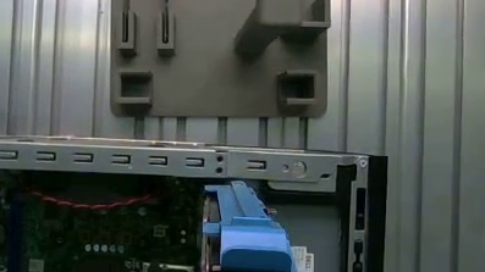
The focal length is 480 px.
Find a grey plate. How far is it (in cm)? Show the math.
Position in the image: (216, 6)
Opposite edges: (111, 3), (330, 3)
Apparent span = 330 - 111 = 219 px
Actual span ≈ 20.2 cm
Depth = focal length × actual span / apparent span = 480 × 20.2 / 219 = 44.3 cm
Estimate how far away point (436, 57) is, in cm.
48.7
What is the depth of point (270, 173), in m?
0.29
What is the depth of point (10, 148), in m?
0.28
